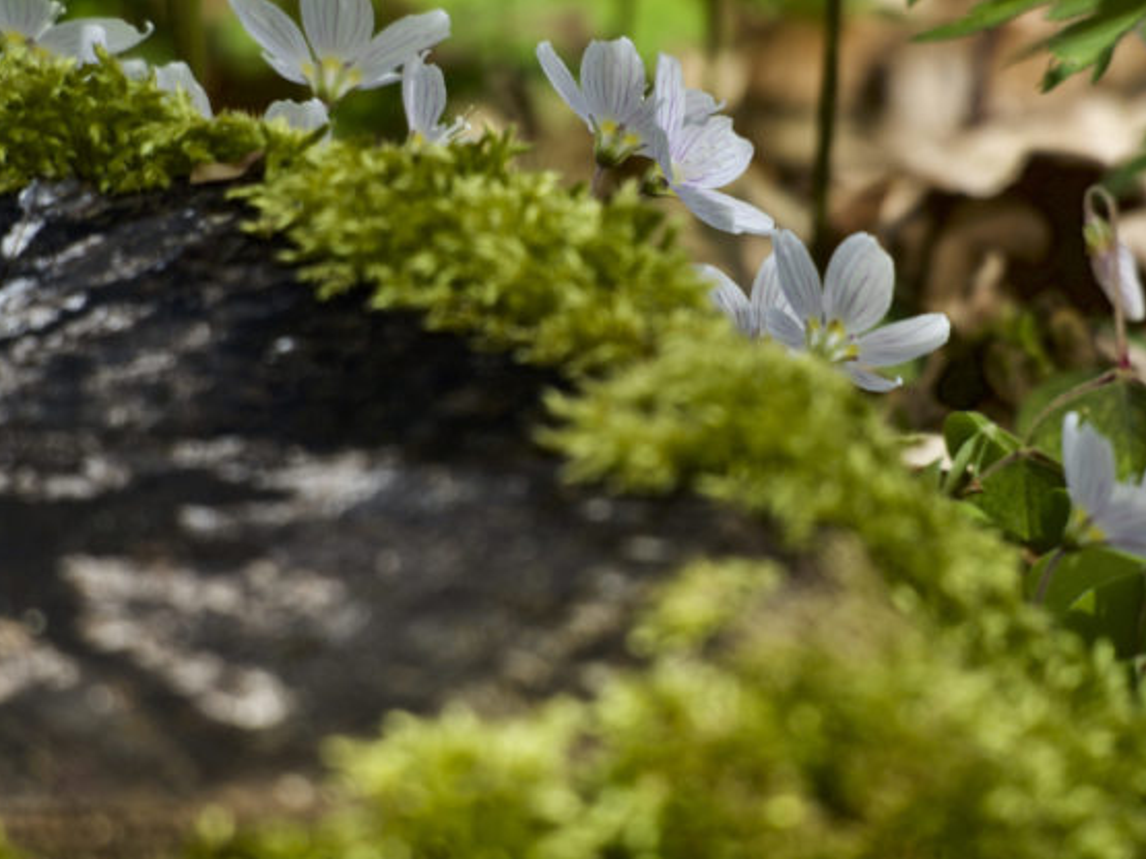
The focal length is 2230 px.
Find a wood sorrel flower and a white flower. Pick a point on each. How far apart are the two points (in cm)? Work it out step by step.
Wood sorrel flower: pixel (335, 36), depth ≈ 22.7 cm
White flower: pixel (29, 11), depth ≈ 23.3 cm
Offset in the image plane ≈ 3.3 cm
Depth offset = 23.3 - 22.7 = 0.6 cm
Total distance = sqrt(offset in the image plane^2 + depth offset^2) = sqrt(3.3^2 + 0.6^2) = 3.4 cm
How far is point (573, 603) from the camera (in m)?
0.173
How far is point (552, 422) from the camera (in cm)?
18.7
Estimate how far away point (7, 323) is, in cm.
20.1
